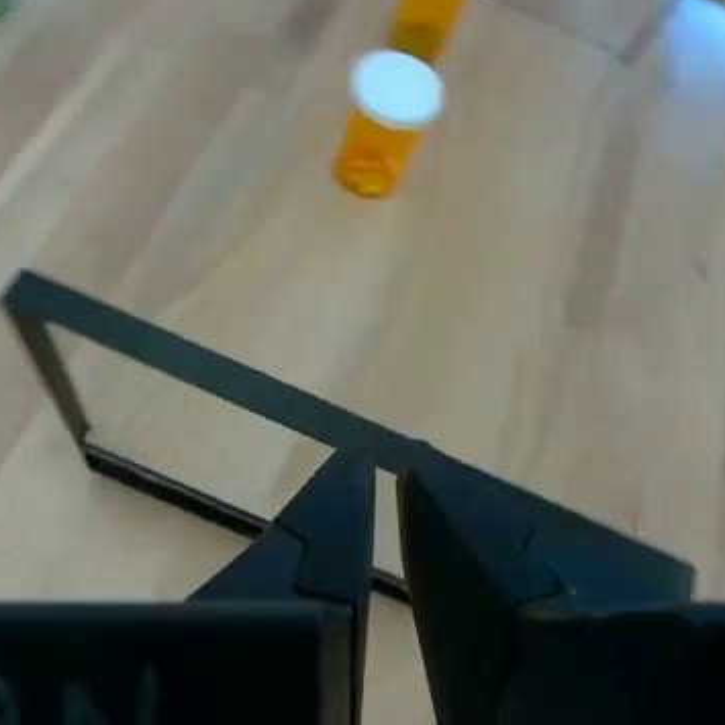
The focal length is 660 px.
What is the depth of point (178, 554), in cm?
32.2
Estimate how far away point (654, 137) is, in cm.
51.3
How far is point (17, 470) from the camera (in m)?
0.322
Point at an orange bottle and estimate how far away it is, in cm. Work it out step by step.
Location: (399, 92)
Edge pixels: (377, 196), (403, 54)
Apparent size = √((403 - 377)² + (196 - 54)²) = 144 px
Real size ≈ 7.5 cm
Distance from the camera = focal length · real size / apparent size = 660 · 7.5 / 144 = 34.4 cm
